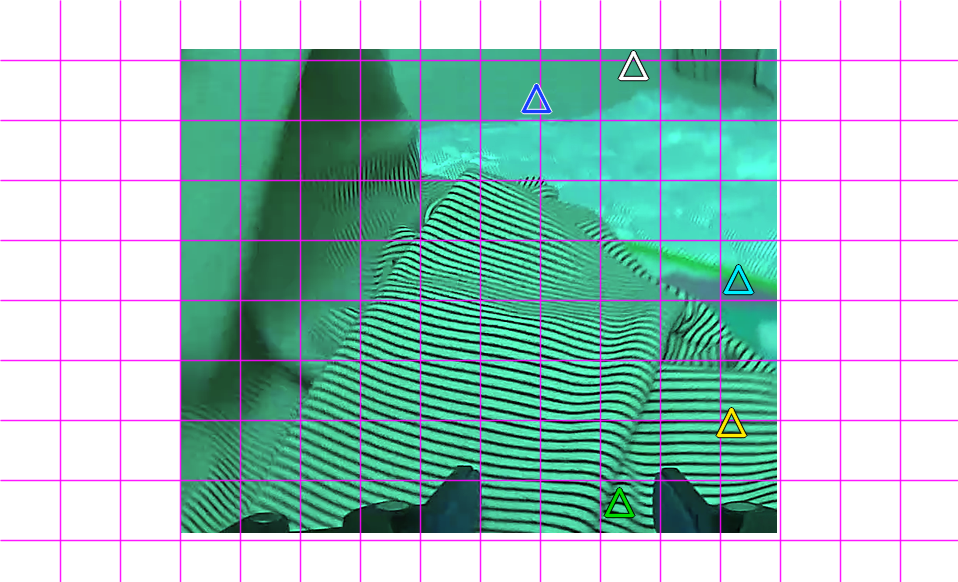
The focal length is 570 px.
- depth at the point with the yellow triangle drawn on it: 7.2 inches
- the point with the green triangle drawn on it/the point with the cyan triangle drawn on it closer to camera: the point with the green triangle drawn on it
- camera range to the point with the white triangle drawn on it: 59.4 inches
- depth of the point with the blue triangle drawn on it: 48.1 inches
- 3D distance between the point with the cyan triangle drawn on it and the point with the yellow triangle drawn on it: 6.2 inches
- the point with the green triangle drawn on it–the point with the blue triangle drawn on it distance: 45.9 inches
